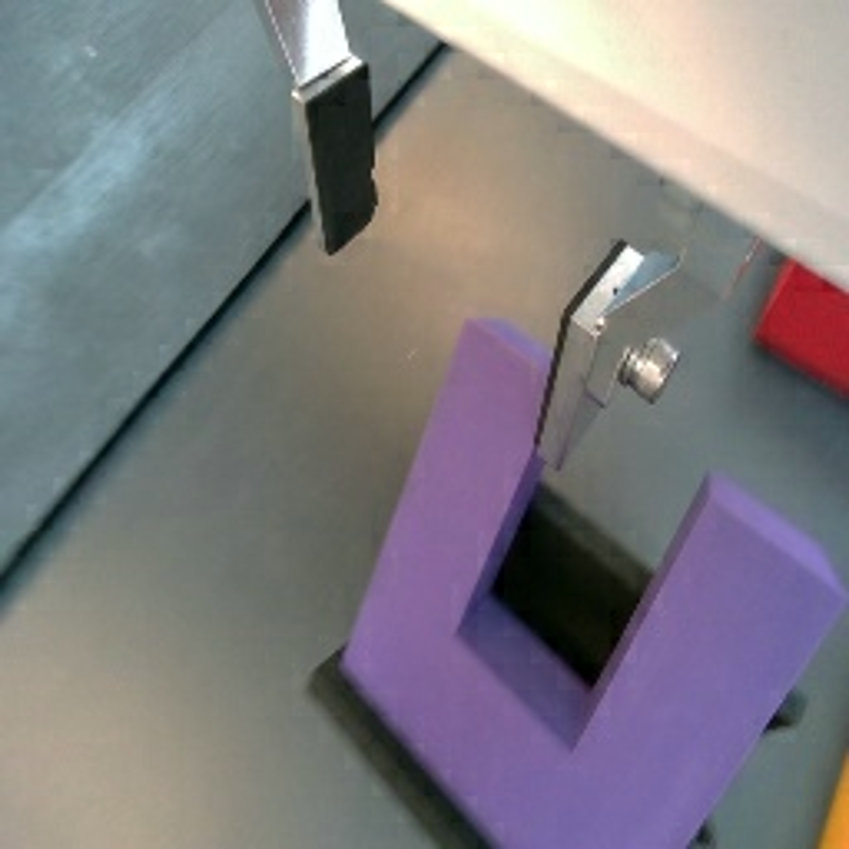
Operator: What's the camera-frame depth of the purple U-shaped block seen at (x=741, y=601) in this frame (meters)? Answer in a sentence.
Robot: The purple U-shaped block seen at (x=741, y=601) sits about 0.12 metres away.
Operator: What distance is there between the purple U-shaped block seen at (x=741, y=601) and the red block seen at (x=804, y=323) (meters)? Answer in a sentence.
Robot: They're about 0.14 metres apart.
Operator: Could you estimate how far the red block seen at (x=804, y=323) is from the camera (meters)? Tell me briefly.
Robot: Approximately 0.21 metres.
